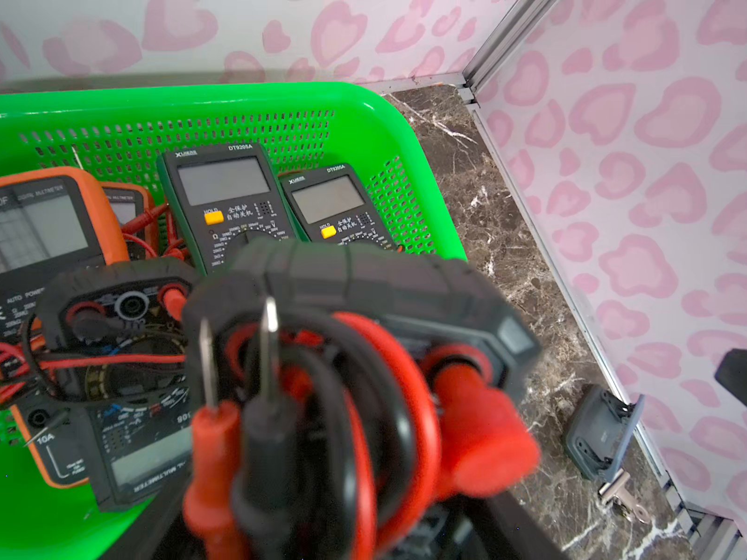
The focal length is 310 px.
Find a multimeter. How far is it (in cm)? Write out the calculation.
Pixel: (218, 181)
Edges: (175, 217), (273, 176)
Apparent size = sqrt((273 - 175)**2 + (217 - 176)**2) = 106 px
Physical size ~ 8.1 cm
Distance from the camera = focal length * physical size / apparent size = 310 * 8.1 / 106 = 23.7 cm
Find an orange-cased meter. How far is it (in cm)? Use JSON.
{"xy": [19, 228], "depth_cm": 17.1}
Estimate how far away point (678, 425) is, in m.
0.462
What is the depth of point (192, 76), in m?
0.323
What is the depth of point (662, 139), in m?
0.389
